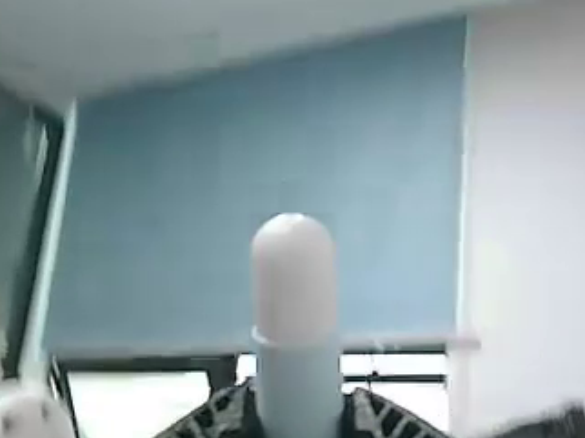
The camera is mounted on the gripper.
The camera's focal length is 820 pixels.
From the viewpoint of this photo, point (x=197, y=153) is 305.4 centimeters away.
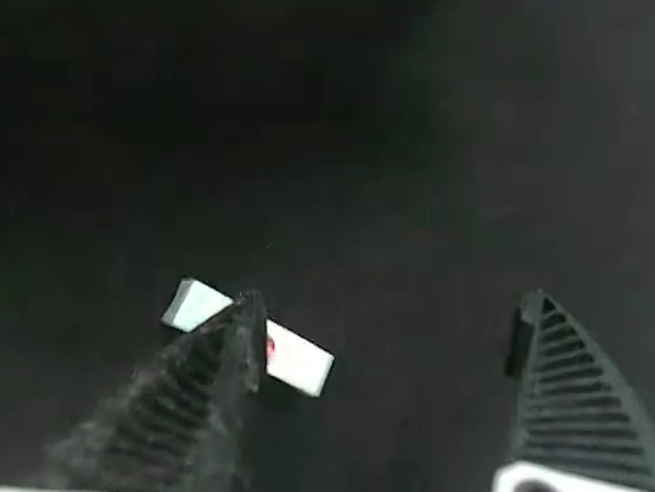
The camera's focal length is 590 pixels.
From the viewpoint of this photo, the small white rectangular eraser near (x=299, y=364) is 21.8 centimeters away.
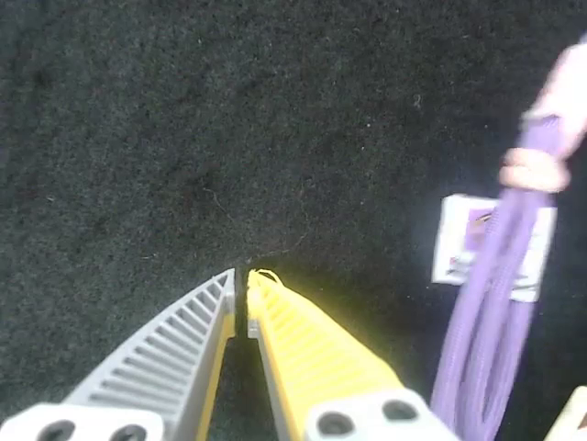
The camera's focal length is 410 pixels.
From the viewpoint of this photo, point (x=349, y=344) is 9.4 centimeters away.
